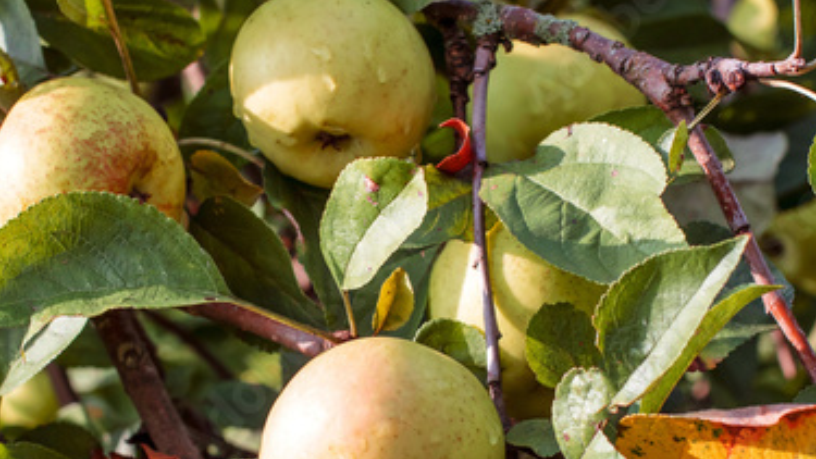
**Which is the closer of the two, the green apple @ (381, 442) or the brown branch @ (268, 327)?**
the green apple

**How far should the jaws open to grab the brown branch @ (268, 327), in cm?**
0.7 centimeters

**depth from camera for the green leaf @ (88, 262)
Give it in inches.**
17.8 inches

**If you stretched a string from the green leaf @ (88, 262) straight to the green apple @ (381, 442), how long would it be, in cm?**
10.2 centimeters

